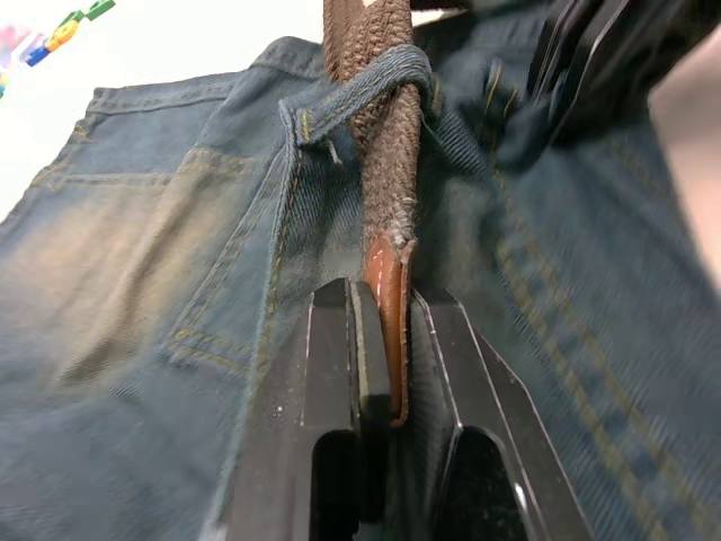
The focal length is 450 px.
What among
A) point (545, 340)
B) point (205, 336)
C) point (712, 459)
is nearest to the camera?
point (712, 459)

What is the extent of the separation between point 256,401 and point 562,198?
0.112m

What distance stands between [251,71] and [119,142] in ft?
0.362

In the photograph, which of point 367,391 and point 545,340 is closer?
point 367,391

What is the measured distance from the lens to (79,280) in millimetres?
220

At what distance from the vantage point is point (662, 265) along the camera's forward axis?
0.115m

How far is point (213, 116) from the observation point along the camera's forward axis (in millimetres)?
223

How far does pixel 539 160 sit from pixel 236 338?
0.374 ft

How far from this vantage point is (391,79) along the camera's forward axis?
10.5 cm

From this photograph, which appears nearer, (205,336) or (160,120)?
(205,336)

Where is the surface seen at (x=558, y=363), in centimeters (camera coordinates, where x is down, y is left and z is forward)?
(2.3, -5.0, 10.9)

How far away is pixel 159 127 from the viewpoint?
0.266 meters

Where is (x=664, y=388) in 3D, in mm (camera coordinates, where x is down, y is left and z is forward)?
(26, -69, 98)

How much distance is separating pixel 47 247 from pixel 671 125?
11.74 inches

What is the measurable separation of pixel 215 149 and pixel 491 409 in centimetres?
19.3

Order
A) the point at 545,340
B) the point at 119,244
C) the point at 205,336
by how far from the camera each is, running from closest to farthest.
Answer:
the point at 545,340 < the point at 205,336 < the point at 119,244

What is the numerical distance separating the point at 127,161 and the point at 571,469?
0.883ft

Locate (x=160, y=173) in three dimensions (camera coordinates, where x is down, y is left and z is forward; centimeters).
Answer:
(-5.3, 10.6, 23.8)

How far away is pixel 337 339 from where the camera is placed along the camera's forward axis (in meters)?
0.070

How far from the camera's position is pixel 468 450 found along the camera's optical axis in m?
0.060

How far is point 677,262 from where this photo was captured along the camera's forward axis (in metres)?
0.114

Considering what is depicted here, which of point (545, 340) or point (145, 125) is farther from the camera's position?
point (145, 125)

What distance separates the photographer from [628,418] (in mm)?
98
